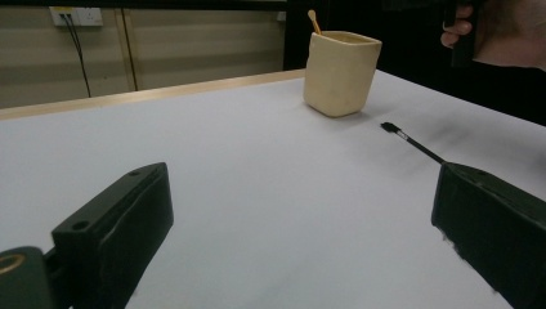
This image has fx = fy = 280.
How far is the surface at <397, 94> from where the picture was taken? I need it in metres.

around 0.54 meters

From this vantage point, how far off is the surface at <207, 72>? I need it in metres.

around 1.63 meters

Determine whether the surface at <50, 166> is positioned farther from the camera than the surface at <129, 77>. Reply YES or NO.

NO

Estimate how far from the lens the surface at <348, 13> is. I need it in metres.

around 1.27 meters

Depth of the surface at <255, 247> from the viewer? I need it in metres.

around 0.22 meters

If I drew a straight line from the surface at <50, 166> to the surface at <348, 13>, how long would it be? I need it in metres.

around 1.32 meters

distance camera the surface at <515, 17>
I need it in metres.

around 0.34 meters

